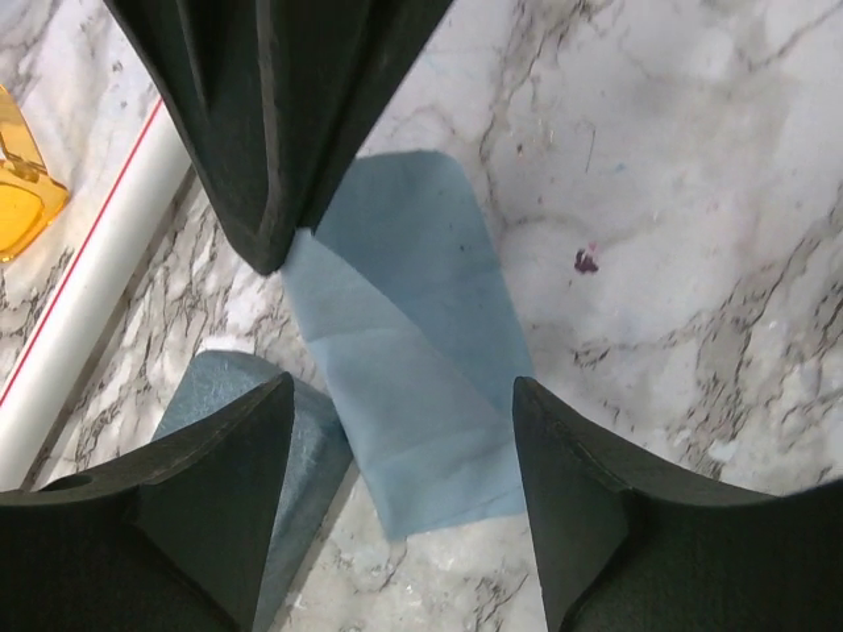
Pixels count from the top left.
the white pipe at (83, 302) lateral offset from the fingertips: left 14.8 cm
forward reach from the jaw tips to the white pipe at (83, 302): 7.5 cm
